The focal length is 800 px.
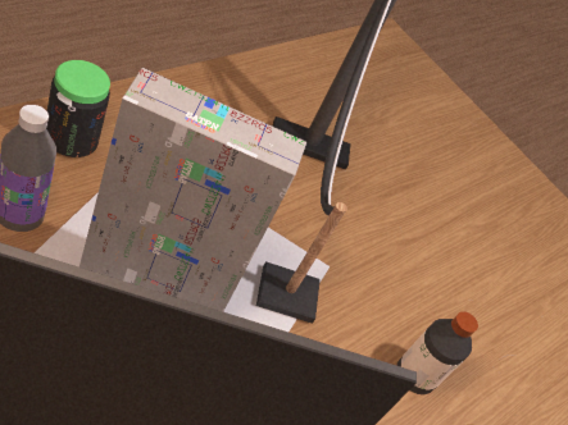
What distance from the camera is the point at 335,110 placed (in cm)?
121.2

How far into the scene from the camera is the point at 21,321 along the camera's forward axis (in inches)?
18.05

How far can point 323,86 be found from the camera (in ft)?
4.598

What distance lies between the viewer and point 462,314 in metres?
0.973

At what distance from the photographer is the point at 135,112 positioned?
2.569ft

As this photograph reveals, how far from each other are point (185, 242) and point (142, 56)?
1865 millimetres

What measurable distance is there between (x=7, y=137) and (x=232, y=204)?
0.914 ft

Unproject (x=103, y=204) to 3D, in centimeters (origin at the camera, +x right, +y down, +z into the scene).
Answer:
(-19.8, -0.9, 88.3)

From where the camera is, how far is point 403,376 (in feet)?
1.491

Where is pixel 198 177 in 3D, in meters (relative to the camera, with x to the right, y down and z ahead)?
(-0.088, -0.036, 0.822)

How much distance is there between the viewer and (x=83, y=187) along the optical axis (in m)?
1.074

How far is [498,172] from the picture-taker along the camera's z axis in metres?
1.421

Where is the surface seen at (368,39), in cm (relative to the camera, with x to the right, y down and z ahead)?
(11.4, -23.2, 108.7)

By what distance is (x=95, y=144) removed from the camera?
1101 mm
